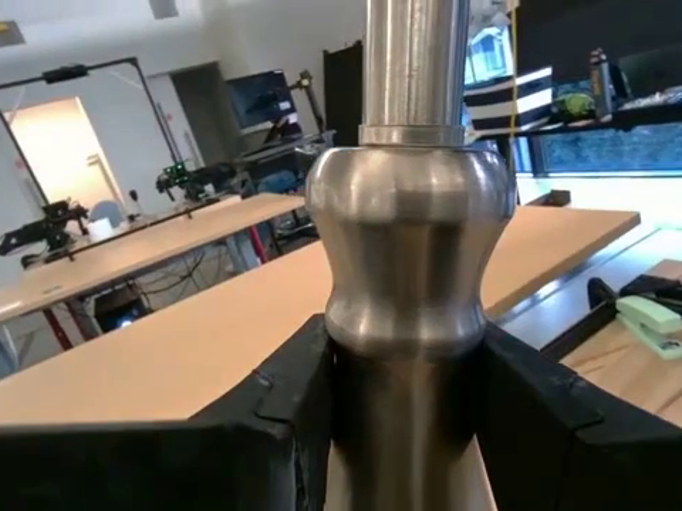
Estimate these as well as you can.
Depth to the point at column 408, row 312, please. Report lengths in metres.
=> 0.082
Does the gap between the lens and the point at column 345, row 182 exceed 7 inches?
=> No
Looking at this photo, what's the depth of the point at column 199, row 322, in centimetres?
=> 105.5
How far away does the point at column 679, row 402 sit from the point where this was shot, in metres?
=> 0.507
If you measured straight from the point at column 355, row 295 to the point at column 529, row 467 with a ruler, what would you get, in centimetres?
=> 4.0
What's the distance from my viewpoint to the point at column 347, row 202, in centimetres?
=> 7.9
